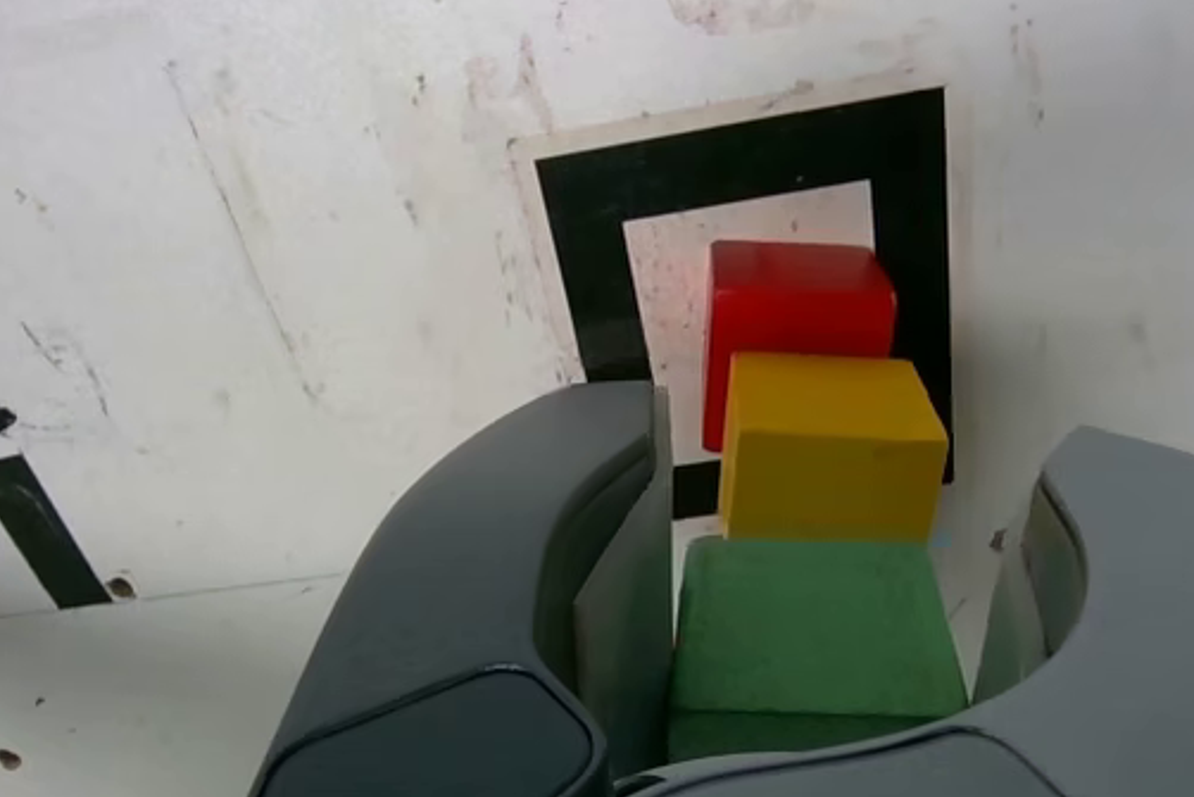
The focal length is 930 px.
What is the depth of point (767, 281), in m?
0.201
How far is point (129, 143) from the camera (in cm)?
22.5
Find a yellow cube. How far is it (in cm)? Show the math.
Pixel: (833, 446)
Edges: (725, 443), (946, 454)
Size in pixels = sqrt((946 - 725)**2 + (454 - 443)**2) = 221 px
Actual size ~ 4.0 cm
Depth = focal length * actual size / size in pixels = 930 * 4.0 / 221 = 16.8 cm
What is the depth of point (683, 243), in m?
0.231
